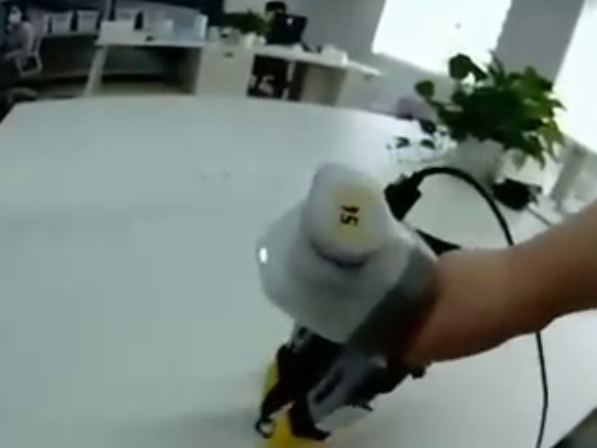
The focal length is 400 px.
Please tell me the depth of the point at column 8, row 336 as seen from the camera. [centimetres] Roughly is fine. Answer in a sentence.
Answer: In this image, the depth of the point at column 8, row 336 is roughly 30 centimetres.
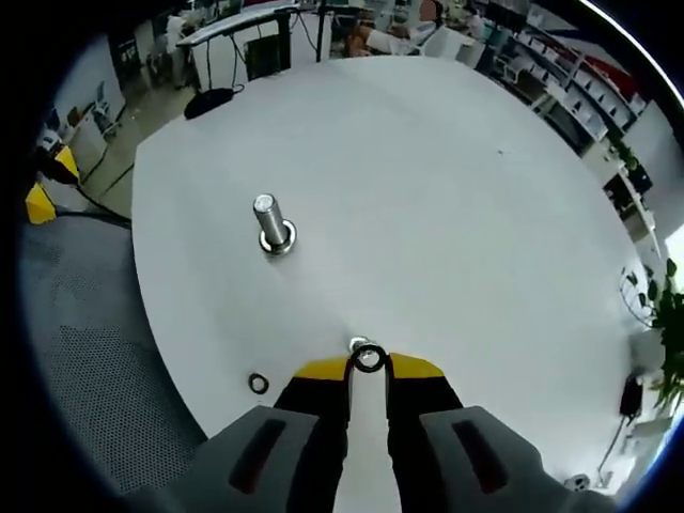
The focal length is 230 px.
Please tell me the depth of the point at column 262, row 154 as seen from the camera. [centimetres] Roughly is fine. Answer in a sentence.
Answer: In this image, the depth of the point at column 262, row 154 is roughly 26 centimetres.
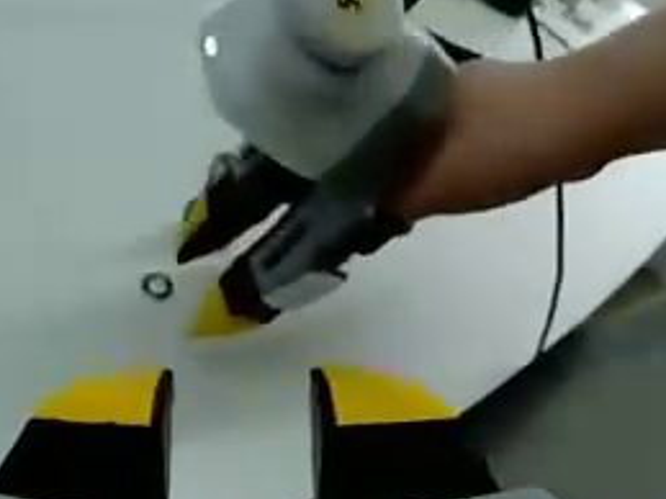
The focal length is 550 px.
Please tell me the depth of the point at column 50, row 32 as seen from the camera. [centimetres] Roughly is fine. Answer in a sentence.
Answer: In this image, the depth of the point at column 50, row 32 is roughly 43 centimetres.
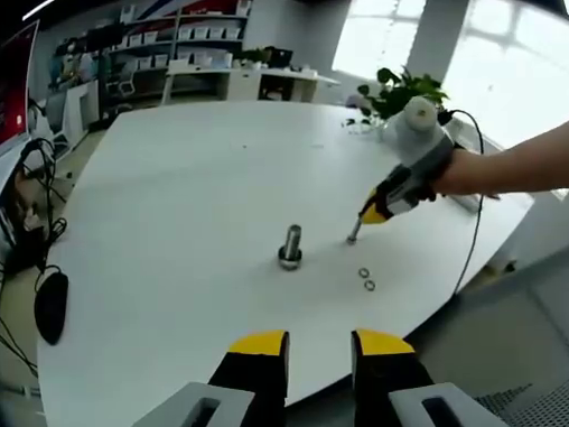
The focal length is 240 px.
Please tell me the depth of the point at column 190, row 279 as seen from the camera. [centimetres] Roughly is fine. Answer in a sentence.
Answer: In this image, the depth of the point at column 190, row 279 is roughly 30 centimetres.
